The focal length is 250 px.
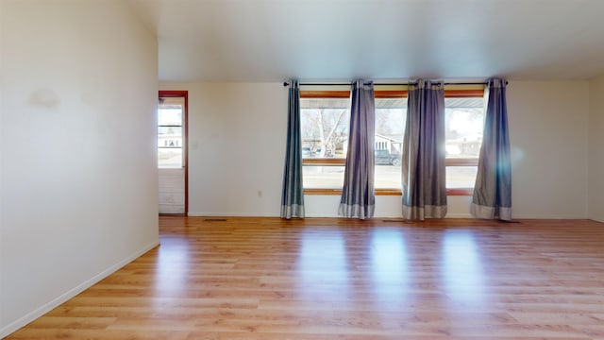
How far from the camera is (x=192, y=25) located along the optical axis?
8.63 feet

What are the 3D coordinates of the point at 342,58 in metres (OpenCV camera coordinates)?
(0.54, -1.51, 3.42)

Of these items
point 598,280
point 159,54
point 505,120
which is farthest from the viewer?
point 505,120

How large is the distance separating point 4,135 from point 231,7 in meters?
1.90

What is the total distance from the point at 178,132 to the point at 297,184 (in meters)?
2.42

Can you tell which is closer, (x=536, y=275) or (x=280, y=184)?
(x=536, y=275)

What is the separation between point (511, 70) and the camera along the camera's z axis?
3848 mm

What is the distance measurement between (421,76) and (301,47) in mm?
2247

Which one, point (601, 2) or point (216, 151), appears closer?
point (601, 2)

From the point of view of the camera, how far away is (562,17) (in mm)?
2457

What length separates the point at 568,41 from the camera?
293 centimetres

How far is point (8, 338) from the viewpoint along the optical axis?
55.3 inches

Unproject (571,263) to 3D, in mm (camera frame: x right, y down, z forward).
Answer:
(2647, 922, 2480)

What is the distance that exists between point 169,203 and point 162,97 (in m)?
1.94

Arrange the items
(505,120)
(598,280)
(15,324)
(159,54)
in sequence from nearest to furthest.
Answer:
1. (15,324)
2. (598,280)
3. (159,54)
4. (505,120)

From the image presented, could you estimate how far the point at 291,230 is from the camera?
12.0 ft

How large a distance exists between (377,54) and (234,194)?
126 inches

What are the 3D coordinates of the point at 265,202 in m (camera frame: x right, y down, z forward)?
(-0.66, 0.59, 4.56)

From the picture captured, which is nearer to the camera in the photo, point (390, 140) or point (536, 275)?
point (536, 275)

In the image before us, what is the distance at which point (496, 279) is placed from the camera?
217cm

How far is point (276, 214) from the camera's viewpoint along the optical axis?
4523mm

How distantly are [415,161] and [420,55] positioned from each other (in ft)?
5.50

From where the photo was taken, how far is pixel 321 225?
157 inches
